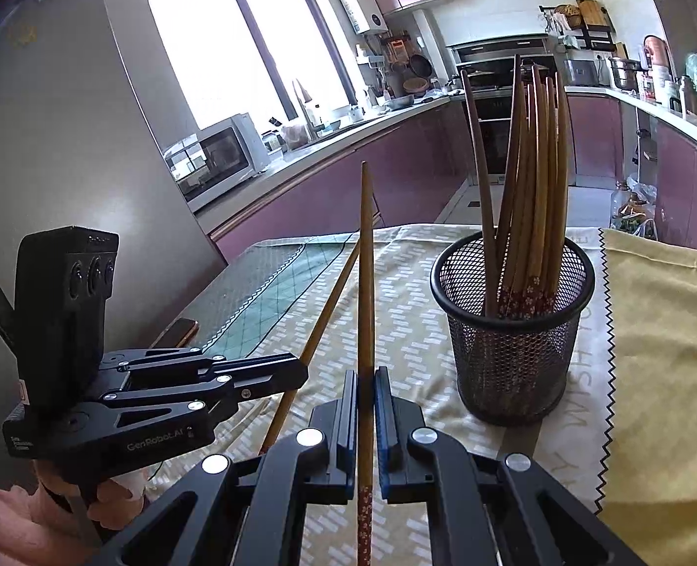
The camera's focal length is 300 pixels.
- Is the spot at pixel 458,426 set back farther from the camera than the spot at pixel 235,60?
- Nope
- Report the depth value at the spot at pixel 344,513.
- Close to 6.0 in.
- What's the camera's distance to the spot at pixel 393,310?
- 11.8 in, roughly.
- What is the direct line distance between the spot at pixel 235,60 and the spot at pixel 344,513?
- About 79.7 in, straight-line.
- Could you tell me how far apart the spot at pixel 322,215 and the spot at pixel 393,310 really are?
- approx 32.6 in
- How do the spot at pixel 274,121 and the spot at pixel 322,215 compare, which is closer to the camera?
- The spot at pixel 322,215, it seems.
- Looking at this photo, what's the depth of the spot at pixel 190,152?
- Roughly 33.7 in.
